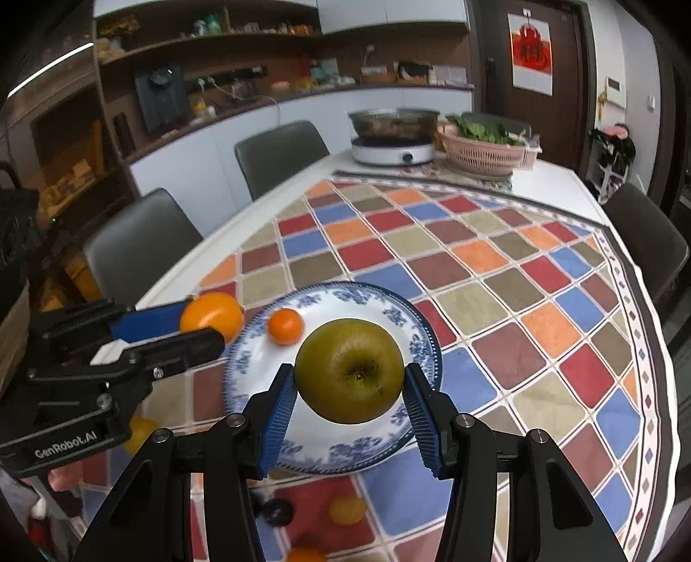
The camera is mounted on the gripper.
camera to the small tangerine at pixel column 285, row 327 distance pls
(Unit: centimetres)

Looks like 26.4 centimetres.

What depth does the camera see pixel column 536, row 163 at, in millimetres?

It's roughly 682 millimetres from the lens.

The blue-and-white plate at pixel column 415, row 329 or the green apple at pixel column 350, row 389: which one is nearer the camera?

That's the green apple.

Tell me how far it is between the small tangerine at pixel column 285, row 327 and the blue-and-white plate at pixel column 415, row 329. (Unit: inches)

About 5.2 inches apart.

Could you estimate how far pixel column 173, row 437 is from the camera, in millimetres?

62 millimetres from the camera.

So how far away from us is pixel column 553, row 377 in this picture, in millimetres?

207 millimetres from the camera.

